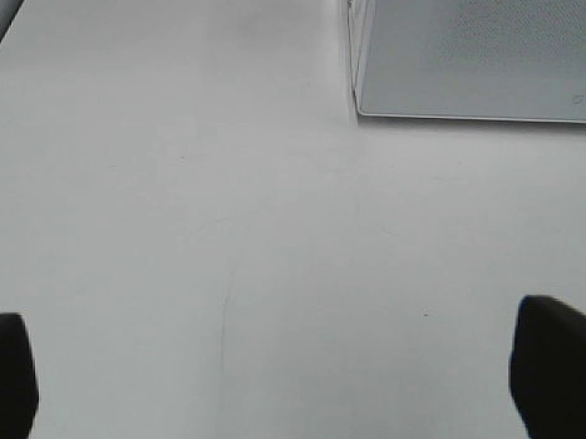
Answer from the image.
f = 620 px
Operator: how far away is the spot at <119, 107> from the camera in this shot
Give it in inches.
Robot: Maybe 21.6 in.
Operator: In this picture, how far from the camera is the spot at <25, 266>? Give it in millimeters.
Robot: Roughly 431 mm from the viewpoint.
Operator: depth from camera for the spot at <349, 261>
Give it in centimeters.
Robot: Looks like 44.3 cm.
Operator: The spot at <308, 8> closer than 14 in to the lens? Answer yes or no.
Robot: no
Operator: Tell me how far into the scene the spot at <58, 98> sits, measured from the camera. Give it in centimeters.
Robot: Maybe 55.4 cm.
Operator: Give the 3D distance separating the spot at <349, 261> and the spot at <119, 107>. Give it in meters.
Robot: Around 0.257 m.
